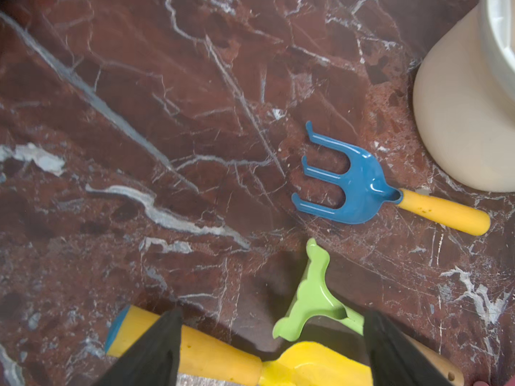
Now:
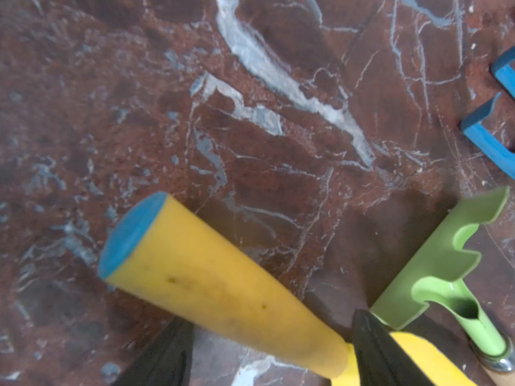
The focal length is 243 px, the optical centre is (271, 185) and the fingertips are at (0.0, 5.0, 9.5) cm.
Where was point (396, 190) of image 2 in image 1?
[270, 255]
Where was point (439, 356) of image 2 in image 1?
[323, 349]
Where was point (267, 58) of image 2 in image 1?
[174, 218]
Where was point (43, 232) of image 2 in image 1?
[75, 346]
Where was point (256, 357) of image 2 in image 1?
out of view
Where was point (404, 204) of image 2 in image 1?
[279, 261]
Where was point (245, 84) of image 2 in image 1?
[166, 234]
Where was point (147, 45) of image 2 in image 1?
[114, 236]
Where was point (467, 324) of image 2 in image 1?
[346, 323]
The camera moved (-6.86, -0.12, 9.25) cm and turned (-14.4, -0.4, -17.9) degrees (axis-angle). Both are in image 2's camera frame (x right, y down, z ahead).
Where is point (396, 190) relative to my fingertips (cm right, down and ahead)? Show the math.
In image 1: (270, 255)
Lens distortion: small
Without the rotation = (270, 255) rotated by (14.4, 0.4, 17.9) degrees = (260, 190)
Disparity in x = 260 - 396 = -136 px
Pixels from centre = 260 - 271 = -11 px
Depth = (focal length * move right - pixels from centre * move ahead) / disparity = (243 * (-6.86) - (-11) * 9.25) / (-136) = (-1666.98 - (-101.75)) / (-136) = -1565.23 / (-136) = 11.5 cm
Right of the camera = (x - centre x) * depth / focal length = (396 - 271) * 11.5 / 243 = 5.9 cm
Down from the camera = (y - centre y) * depth / focal length = (190 - 185) * 11.5 / 243 = 0.2 cm
Offset = (right, down, depth) - fingertips = (5.9, 0.2, 11.5) - (0.0, 5.0, 9.5) = (5.9, -4.8, 2.0) cm
Between the fingers? no
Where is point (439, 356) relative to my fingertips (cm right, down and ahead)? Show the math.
In image 1: (323, 349)
Lens distortion: small
Without the rotation = (323, 349) rotated by (14.4, 0.4, 17.9) degrees = (280, 279)
Disparity in x = 280 - 439 = -159 px
Pixels from centre = 280 - 271 = 9 px
Depth = (focal length * move right - pixels from centre * move ahead) / disparity = (243 * (-6.86) - 9 * 9.25) / (-159) = (-1666.98 - 83.25) / (-159) = -1750.23 / (-159) = 11.0 cm
Right of the camera: about 7.6 cm
Down from the camera: about 7.3 cm
Offset = (right, down, depth) - fingertips = (7.6, 7.3, 11.0) - (0.0, 5.0, 9.5) = (7.6, 2.3, 1.5) cm
Between the fingers? no
